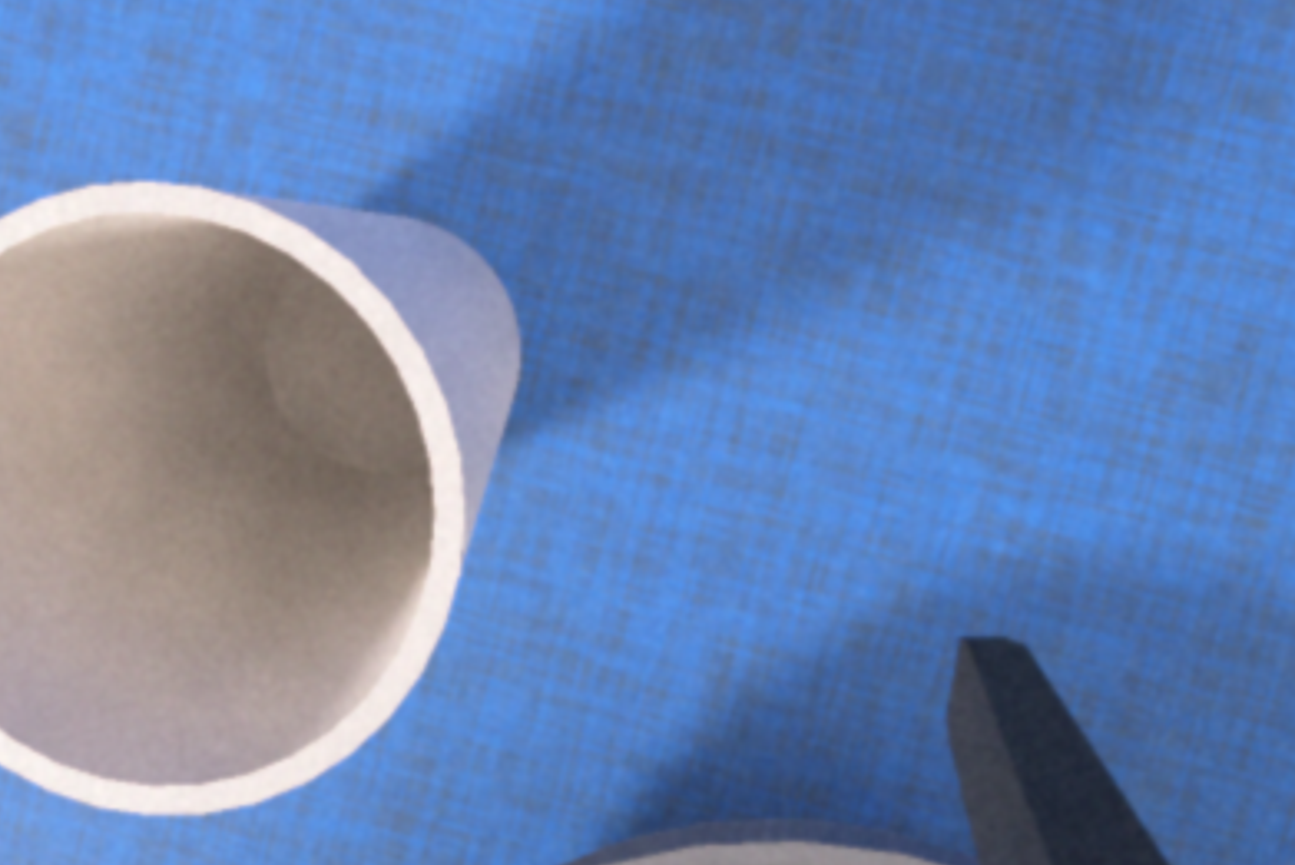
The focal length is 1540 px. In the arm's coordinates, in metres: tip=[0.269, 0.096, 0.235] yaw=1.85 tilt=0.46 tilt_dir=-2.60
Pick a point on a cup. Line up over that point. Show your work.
Cup: pixel (180, 485)
Where the gripper would land: (613, 332)
Offset right in the image ≈ -0.059 m
Offset up in the image ≈ -0.017 m
Image right, in the arm's axes = (cos(yaw), sin(yaw)) = (cos(1.85), sin(1.85)) = (-0.276, 0.961)
Image up, in the arm's axes = (-sin(yaw), cos(yaw)) = (-0.961, -0.276)
Move = offset right × image right + offset up × image up = -0.059 × (-0.276, 0.961) + (-0.017) × (-0.961, -0.276) = (0.033, -0.052) m
New position = tip + move = (0.269, 0.096) + (0.033, -0.052) = (0.302, 0.044) m
Length of the move = √(0.033² + (-0.052)²) = 0.062 m
Lined up to begin with (within 0.02 m)? 0.062 ≥ 0.02, so no
